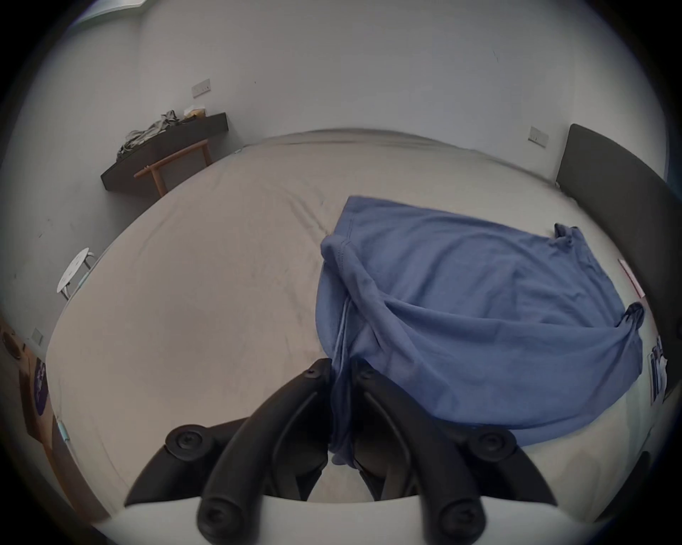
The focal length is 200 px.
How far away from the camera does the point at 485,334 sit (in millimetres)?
152

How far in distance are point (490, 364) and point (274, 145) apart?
3.399 feet

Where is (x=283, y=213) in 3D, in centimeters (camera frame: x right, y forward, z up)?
(-9.7, 32.3, 10.1)

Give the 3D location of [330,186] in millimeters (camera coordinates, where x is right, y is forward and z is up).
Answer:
(-23, 396, 182)

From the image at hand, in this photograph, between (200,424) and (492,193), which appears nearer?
(200,424)

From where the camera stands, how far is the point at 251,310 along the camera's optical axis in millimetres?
193

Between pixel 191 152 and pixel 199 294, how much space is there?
0.890m

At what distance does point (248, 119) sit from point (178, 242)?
1.173 metres

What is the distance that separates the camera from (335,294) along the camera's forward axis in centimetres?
18.9

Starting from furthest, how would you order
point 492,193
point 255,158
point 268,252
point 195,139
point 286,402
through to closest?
point 195,139 → point 255,158 → point 492,193 → point 268,252 → point 286,402

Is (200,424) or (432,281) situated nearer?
(200,424)

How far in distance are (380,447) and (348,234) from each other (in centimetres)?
24.6

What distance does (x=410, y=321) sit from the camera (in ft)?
0.560

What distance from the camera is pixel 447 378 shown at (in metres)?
0.133

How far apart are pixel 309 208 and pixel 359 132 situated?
2.735 feet

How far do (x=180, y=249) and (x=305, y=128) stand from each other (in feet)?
3.558

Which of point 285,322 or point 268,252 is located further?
point 268,252

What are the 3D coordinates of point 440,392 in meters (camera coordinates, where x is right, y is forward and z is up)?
(0.075, 0.124, -0.091)

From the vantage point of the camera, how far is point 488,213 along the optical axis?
337 mm

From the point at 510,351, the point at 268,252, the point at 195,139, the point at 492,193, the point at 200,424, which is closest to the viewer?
the point at 200,424

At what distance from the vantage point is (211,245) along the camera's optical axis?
0.895 feet

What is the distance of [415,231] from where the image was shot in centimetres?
27.0

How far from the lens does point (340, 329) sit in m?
0.162
